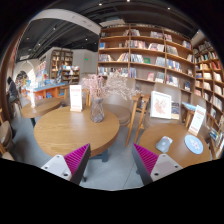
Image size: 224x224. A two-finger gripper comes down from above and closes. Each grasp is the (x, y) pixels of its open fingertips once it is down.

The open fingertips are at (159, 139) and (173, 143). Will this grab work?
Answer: Yes

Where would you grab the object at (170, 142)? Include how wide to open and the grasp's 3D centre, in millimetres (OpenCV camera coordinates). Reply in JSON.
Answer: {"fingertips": [[158, 139], [170, 147]], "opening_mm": 82, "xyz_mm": [261, 160, 354]}

